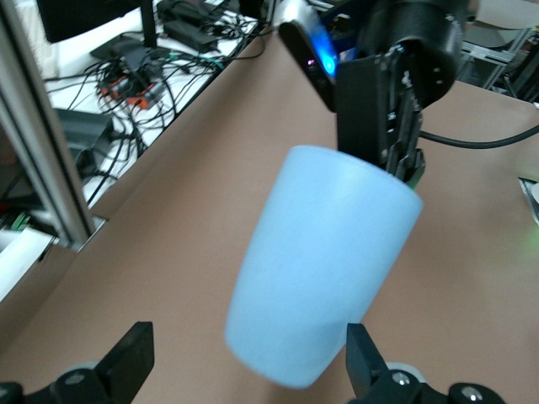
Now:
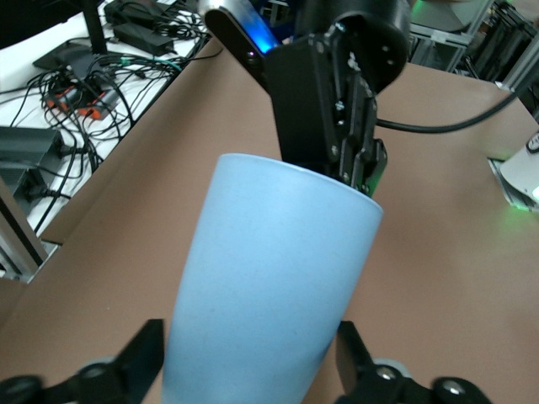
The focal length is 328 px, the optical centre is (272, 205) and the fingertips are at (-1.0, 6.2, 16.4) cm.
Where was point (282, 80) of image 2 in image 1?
[348, 90]
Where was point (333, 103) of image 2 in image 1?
[387, 114]
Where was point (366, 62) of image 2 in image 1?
[418, 80]
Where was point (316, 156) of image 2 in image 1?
[368, 157]
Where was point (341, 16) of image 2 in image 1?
[401, 39]
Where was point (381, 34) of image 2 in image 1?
[435, 57]
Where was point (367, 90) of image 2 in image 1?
[415, 104]
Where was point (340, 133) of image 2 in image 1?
[390, 139]
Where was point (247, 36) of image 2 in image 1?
[311, 46]
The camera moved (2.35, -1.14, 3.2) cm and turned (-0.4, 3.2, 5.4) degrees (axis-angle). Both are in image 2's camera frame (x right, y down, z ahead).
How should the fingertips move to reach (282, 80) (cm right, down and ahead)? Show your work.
Same point in image 1: (348, 90)
Lens distortion: small
Without the rotation = (348, 90) rotated by (0.4, -3.2, -5.4) degrees = (318, 83)
Shift in x = 318 - 282 = 36 px
Pixels from centre = 318 - 272 = 46 px
Depth = (focal length * move right - pixels from centre * move ahead) / shift = (328 * 2.35 - 46 * 3.2) / 36 = (770.8 - 147.2) / 36 = 623.6 / 36 = 17.3 cm
Right of the camera = (x - centre x) * depth / focal length = (282 - 272) * 17.3 / 328 = 0.5 cm
Down from the camera = (y - centre y) * depth / focal length = (80 - 205) * 17.3 / 328 = -6.6 cm
From the fingertips = (right, down, depth) - fingertips = (0.5, -6.6, 17.3) - (-1.0, 6.2, 16.4) = (1.5, -12.8, 0.9) cm
Between the fingers? no
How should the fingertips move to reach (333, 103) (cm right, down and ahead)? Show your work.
Same point in image 1: (387, 114)
Lens distortion: small
Without the rotation = (387, 114) rotated by (0.4, -3.2, -5.4) degrees = (358, 104)
Shift in x = 358 - 333 = 25 px
Pixels from centre = 358 - 272 = 86 px
Depth = (focal length * move right - pixels from centre * move ahead) / shift = (328 * 2.35 - 86 * 3.2) / 25 = (770.8 - 275.2) / 25 = 495.6 / 25 = 19.8 cm
Right of the camera = (x - centre x) * depth / focal length = (333 - 272) * 19.8 / 328 = 3.7 cm
Down from the camera = (y - centre y) * depth / focal length = (103 - 205) * 19.8 / 328 = -6.2 cm
From the fingertips = (right, down, depth) - fingertips = (3.7, -6.2, 19.8) - (-1.0, 6.2, 16.4) = (4.7, -12.4, 3.4) cm
Between the fingers? no
